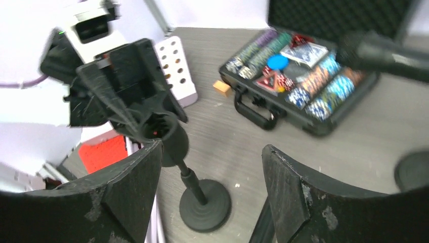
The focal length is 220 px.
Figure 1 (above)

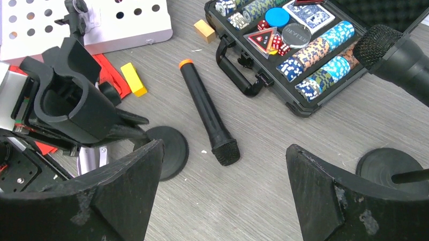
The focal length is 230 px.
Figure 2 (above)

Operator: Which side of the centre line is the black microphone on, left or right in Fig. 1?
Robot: right
